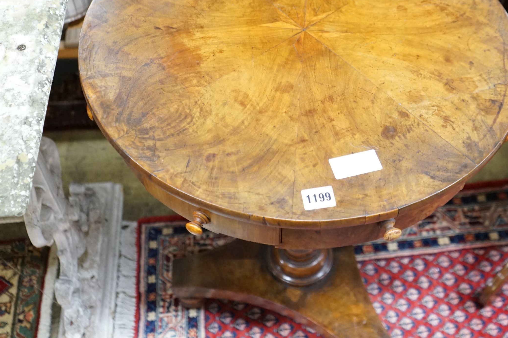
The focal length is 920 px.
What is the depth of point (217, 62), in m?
1.07
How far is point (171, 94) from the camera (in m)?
1.03
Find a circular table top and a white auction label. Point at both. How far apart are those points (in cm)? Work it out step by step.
Circular table top: at (301, 67), depth ≈ 106.9 cm
White auction label: at (355, 164), depth ≈ 99.1 cm
Gap in the image plane ≈ 12.2 cm
Depth gap = 106.9 − 99.1 = 7.8 cm
Distance = √(gap in the image plane² + depth gap²) = √(12.2² + 7.8²) = 14.5 cm
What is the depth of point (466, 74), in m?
1.07
